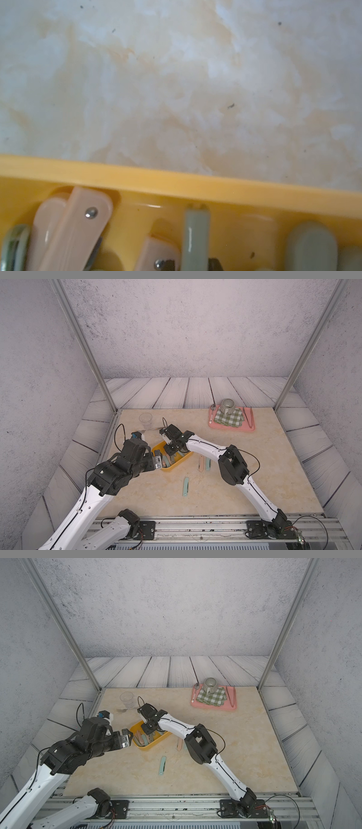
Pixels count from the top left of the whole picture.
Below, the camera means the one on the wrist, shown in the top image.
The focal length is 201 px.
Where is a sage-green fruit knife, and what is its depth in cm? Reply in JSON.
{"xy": [194, 238], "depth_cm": 7.8}
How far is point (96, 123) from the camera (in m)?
0.12
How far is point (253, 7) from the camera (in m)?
0.12
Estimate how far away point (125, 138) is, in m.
0.12
